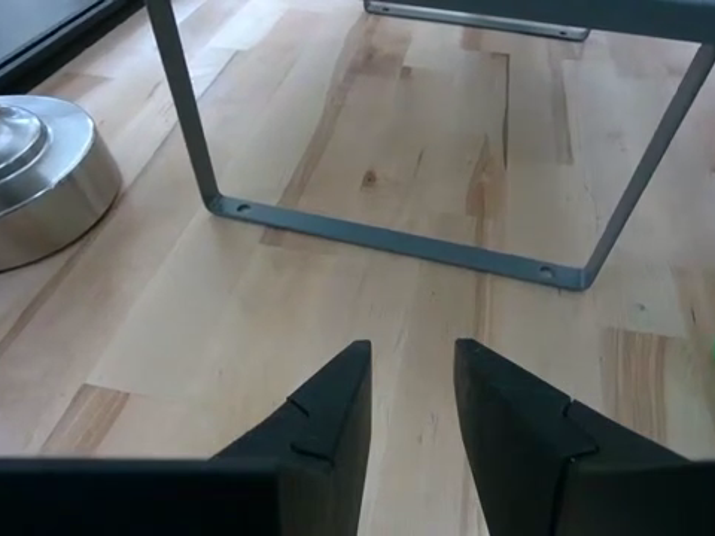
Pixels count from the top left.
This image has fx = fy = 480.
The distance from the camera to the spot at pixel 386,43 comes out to 42.7 centimetres.
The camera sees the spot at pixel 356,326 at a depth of 22.9 centimetres.
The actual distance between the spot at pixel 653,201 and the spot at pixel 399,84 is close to 20.3 centimetres.
